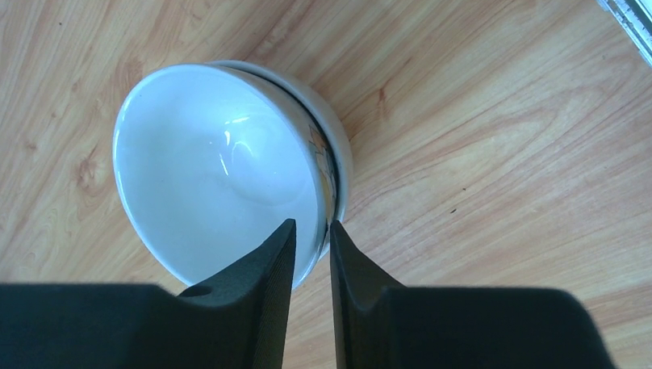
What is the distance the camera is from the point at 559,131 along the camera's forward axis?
6.86 inches

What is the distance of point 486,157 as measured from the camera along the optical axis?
0.19 metres

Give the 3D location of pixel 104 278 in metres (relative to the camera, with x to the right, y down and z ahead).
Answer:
(-0.236, 0.100, 0.367)

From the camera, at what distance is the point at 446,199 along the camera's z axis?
0.21 m

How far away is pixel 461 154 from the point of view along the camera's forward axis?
0.641ft

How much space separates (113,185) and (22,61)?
0.13m

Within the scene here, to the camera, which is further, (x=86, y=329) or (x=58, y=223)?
(x=58, y=223)

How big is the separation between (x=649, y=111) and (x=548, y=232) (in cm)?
7.4

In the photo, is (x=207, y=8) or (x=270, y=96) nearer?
(x=270, y=96)

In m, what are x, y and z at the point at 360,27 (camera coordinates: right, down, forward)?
(0.019, -0.087, 0.191)

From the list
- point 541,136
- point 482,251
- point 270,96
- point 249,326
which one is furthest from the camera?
point 482,251

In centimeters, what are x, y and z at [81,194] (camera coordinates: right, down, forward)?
(-23.7, 0.9, 33.3)

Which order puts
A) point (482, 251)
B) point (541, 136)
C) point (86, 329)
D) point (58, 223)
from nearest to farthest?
point (86, 329) → point (541, 136) → point (482, 251) → point (58, 223)

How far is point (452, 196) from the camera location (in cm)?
20.5

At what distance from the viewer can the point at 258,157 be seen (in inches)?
7.96

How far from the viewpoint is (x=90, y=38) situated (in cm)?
26.3

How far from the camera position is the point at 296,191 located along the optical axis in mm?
198

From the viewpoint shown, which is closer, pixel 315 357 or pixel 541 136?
pixel 541 136

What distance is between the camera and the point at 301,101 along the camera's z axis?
0.16 metres

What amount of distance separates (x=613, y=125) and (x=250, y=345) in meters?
0.19

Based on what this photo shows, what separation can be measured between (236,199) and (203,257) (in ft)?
0.13

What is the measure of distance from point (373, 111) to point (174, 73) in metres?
0.11

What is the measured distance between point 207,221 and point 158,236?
0.087ft
